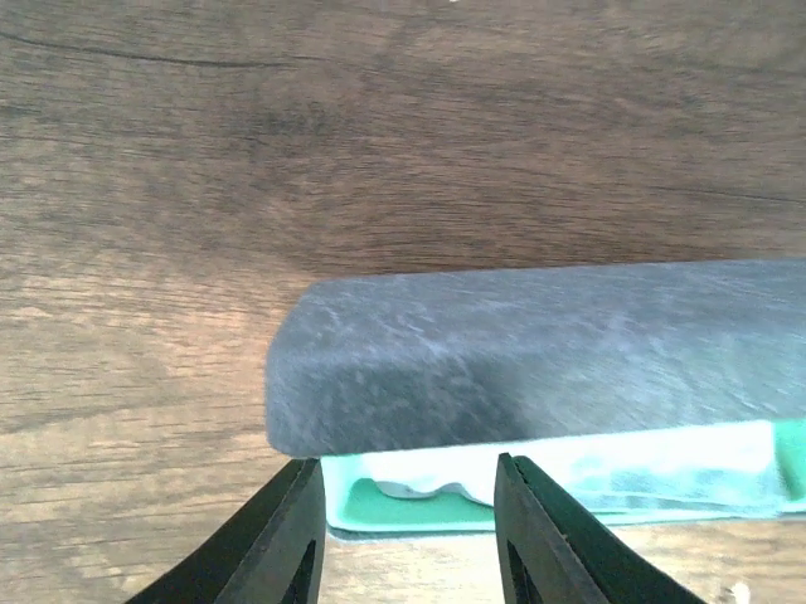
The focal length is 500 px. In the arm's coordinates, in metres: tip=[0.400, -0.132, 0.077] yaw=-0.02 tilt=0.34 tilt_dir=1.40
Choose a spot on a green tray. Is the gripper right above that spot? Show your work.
Green tray: pixel (416, 512)
Spot straight below the gripper: (400, 391)
Offset right in the image ≈ 0.004 m
Offset up in the image ≈ -0.037 m
Image right, in the arm's axes = (cos(yaw), sin(yaw)) = (cos(-0.02), sin(-0.02)) = (1.000, -0.020)
Image up, in the arm's axes = (-sin(yaw), cos(yaw)) = (0.020, 1.000)
Move = offset right × image right + offset up × image up = 0.004 × (1.000, -0.020) + (-0.037) × (0.020, 1.000) = (0.003, -0.037) m
New position = tip + move = (0.400, -0.132) + (0.003, -0.037) = (0.403, -0.169) m
Distance to move = √(0.003² + (-0.037)²) = 0.037 m
Lined up (within 0.02 m)? 0.037 ≥ 0.02, so no
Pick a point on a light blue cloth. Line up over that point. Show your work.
Light blue cloth: pixel (680, 459)
Spot straight below the gripper: (400, 391)
Offset right in the image ≈ 0.091 m
Offset up in the image ≈ -0.023 m
Image right, in the arm's axes = (cos(yaw), sin(yaw)) = (cos(-0.02), sin(-0.02)) = (1.000, -0.020)
Image up, in the arm's axes = (-sin(yaw), cos(yaw)) = (0.020, 1.000)
Move = offset right × image right + offset up × image up = 0.091 × (1.000, -0.020) + (-0.023) × (0.020, 1.000) = (0.091, -0.025) m
New position = tip + move = (0.400, -0.132) + (0.091, -0.025) = (0.491, -0.157) m
Distance to move = √(0.091² + (-0.025)²) = 0.094 m
Lined up to begin with (within 0.02 m)? 0.094 ≥ 0.02, so no
